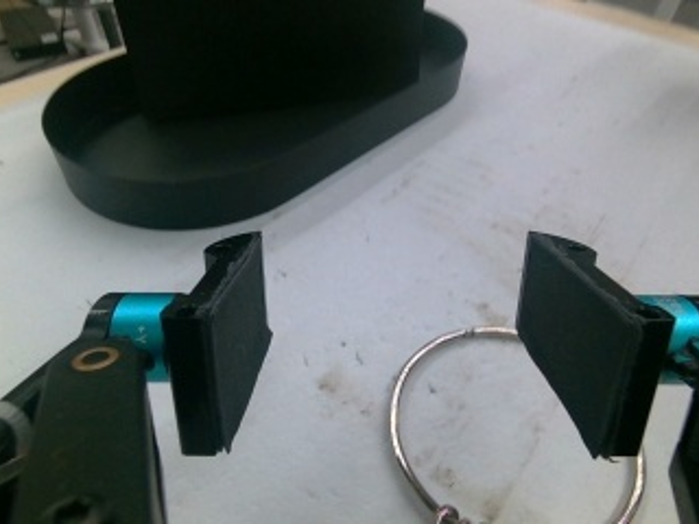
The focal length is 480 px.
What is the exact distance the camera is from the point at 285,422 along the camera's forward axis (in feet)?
0.55

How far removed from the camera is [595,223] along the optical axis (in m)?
0.25

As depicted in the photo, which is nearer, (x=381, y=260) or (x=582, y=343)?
(x=582, y=343)

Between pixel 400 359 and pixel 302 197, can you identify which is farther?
pixel 302 197

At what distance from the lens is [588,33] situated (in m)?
0.44

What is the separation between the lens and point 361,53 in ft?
1.04

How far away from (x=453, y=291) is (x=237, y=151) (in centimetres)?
15.4

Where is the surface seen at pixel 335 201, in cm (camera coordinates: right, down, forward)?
(-0.8, -3.2, 25.5)

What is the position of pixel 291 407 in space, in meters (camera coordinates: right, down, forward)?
(-0.021, 0.053, 0.173)

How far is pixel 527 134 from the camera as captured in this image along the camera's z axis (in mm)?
312

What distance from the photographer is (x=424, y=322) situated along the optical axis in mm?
202

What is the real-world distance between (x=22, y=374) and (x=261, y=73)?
0.22 meters

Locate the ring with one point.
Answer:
[457,420]

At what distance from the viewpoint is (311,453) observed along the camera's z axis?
0.16 m

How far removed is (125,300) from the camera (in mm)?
87

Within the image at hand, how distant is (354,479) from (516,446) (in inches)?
2.29

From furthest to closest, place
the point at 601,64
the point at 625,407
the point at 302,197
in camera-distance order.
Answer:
the point at 601,64 → the point at 302,197 → the point at 625,407

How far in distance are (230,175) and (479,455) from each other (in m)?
0.16
